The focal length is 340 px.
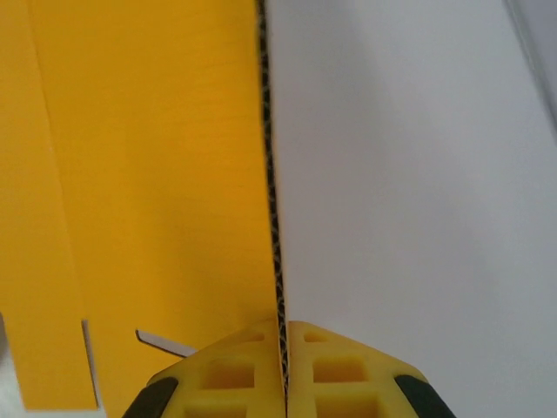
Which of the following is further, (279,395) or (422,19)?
(422,19)

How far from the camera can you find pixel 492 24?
0.297 metres

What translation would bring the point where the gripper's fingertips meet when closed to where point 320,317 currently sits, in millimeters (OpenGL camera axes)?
(26, -38, -136)

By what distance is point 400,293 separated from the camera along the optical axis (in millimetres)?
257

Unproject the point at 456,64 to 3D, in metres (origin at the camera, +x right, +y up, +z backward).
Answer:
(0.146, 0.119, -0.279)

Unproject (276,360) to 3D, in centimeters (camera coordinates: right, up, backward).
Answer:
(-0.1, -3.1, -7.0)

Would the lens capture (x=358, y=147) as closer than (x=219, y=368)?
No

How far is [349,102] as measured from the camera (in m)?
0.238

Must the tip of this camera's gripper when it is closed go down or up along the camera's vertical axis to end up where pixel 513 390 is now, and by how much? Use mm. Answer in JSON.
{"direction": "down", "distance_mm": 132}

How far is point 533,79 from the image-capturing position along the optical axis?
32.1cm

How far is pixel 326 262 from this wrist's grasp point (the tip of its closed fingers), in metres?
0.141

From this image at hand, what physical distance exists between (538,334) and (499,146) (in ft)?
0.609

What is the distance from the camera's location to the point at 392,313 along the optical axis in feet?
0.833

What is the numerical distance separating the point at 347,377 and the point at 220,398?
29 mm

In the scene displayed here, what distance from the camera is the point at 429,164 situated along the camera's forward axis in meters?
0.268

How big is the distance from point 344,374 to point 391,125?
8.49 inches

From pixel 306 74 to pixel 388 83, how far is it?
0.068m

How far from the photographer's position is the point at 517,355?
1.024 feet

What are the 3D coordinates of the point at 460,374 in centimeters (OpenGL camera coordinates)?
(15.2, -14.0, -28.3)

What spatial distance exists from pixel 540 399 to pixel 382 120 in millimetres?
314

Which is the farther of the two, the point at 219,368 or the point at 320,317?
the point at 320,317

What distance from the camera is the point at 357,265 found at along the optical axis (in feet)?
0.793

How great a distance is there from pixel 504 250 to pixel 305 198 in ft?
0.675

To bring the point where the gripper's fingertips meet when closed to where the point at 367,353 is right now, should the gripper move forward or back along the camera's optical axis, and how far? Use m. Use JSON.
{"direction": "back", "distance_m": 0.022}

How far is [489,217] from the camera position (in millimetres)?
296
